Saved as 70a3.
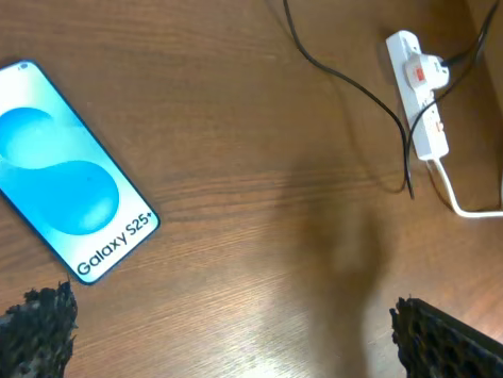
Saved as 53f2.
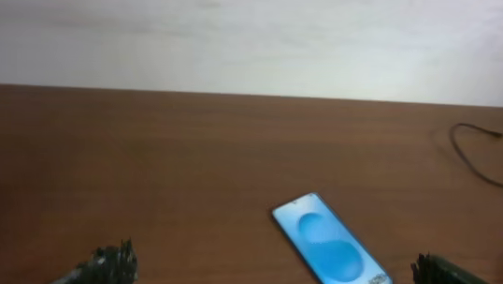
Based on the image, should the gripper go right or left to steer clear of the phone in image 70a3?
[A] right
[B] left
A
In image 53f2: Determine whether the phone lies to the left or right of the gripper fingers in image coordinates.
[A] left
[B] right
B
